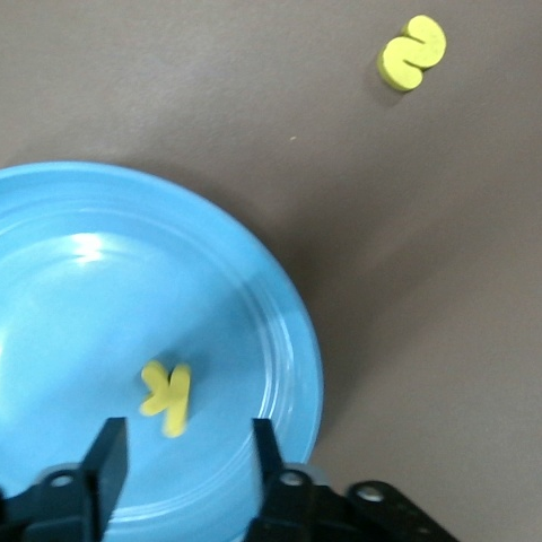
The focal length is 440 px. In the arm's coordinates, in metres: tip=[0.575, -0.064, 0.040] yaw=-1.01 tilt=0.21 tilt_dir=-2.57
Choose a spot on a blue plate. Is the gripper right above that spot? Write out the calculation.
Blue plate: at (15, 307)
Where the gripper would land: (192, 390)
Offset right in the picture: about -0.077 m
Offset up in the picture: about 0.040 m
Picture right, in the arm's axes = (cos(yaw), sin(yaw)) = (cos(-1.01), sin(-1.01)) = (0.532, -0.847)
Picture up, in the arm's axes = (-sin(yaw), cos(yaw)) = (0.847, 0.532)
Move = offset right * picture right + offset up * picture up = -0.077 * (0.532, -0.847) + 0.040 * (0.847, 0.532) = (-0.007, 0.086) m
Target = tip + move = (0.575, -0.064) + (-0.007, 0.086) = (0.568, 0.022) m
Distance to move = sqrt((-0.007)^2 + 0.086^2) = 0.086 m
Lined up (within 0.02 m)? 0.086 >= 0.02, so no
